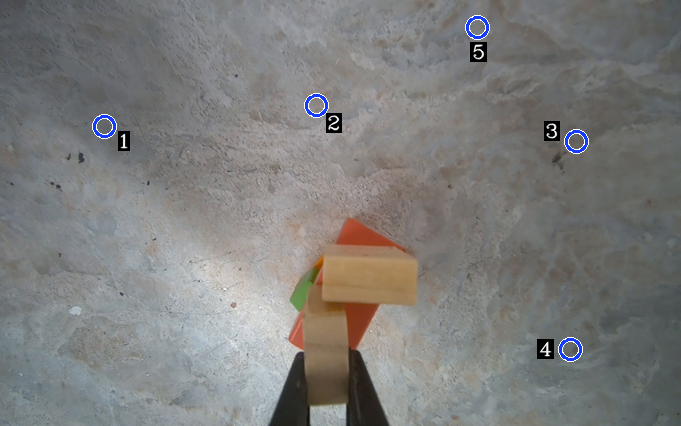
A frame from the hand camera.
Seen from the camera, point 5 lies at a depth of 5.9 inches.
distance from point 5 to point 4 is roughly 8.3 inches
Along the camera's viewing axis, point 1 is 6.4 inches out.
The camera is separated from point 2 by 6.2 inches.
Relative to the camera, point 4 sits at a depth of 6.5 inches.
